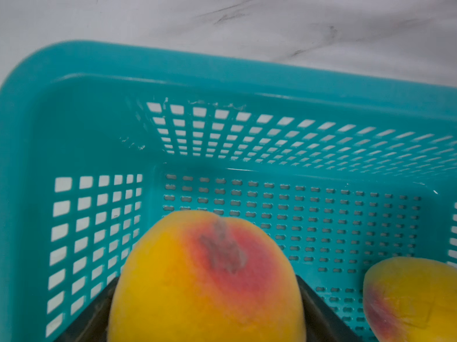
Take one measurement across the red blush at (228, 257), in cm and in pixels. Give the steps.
True size: about 3.2 cm
Edge pixels: (190, 236), (273, 283)
Apparent size = sqrt((273 - 190)^2 + (283 - 236)^2) = 95 px
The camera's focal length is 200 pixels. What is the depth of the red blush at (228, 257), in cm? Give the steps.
Distance from the camera = focal length * true size / apparent size = 200 * 3.2 / 95 = 6.7 cm
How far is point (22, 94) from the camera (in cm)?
6.9
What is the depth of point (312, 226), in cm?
18.4
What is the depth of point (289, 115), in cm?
9.0
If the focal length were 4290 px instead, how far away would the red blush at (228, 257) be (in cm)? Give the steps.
Distance from the camera = focal length * true size / apparent size = 4290 * 3.2 / 95 = 144.5 cm
